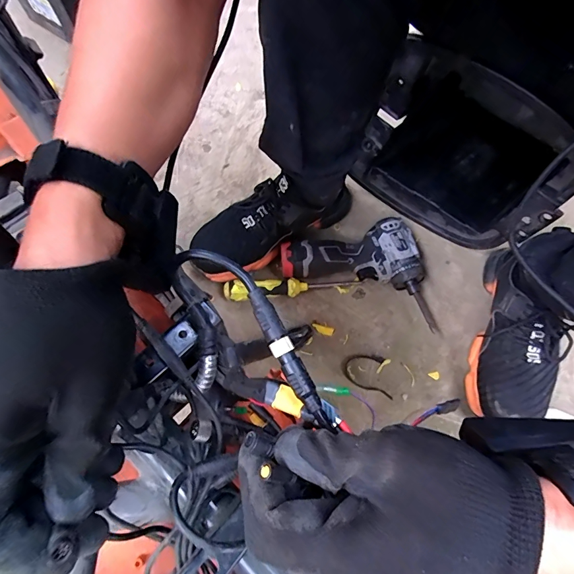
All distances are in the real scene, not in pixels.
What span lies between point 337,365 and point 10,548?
416 mm

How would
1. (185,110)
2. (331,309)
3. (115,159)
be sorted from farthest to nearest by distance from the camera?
(331,309) > (185,110) > (115,159)

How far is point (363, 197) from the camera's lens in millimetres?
628

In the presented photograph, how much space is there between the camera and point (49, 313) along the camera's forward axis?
0.15 meters

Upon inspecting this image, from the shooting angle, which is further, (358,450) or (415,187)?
(415,187)

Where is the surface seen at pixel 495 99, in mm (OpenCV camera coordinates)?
(238, -214, 422)

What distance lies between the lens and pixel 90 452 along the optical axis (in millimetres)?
163

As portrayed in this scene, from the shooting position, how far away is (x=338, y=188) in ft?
1.58

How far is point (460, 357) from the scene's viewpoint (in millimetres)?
527

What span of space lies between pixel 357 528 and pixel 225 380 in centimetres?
13.8

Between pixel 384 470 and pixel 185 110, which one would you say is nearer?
pixel 384 470

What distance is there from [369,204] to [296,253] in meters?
0.18

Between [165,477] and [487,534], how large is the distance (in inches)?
8.04

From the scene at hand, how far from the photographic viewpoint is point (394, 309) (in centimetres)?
56.2

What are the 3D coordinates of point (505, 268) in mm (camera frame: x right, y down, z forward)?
(304, -25, 515)

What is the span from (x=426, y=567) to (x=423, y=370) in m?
0.40

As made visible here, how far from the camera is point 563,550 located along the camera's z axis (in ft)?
0.48

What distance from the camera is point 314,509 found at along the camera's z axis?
170 mm

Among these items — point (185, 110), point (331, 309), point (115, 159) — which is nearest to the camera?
point (115, 159)

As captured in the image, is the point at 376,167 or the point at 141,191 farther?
the point at 376,167

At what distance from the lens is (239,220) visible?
0.53 m

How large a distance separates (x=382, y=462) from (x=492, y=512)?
0.05 metres

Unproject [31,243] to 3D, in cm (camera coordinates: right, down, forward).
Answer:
(-11.5, -1.9, 16.7)
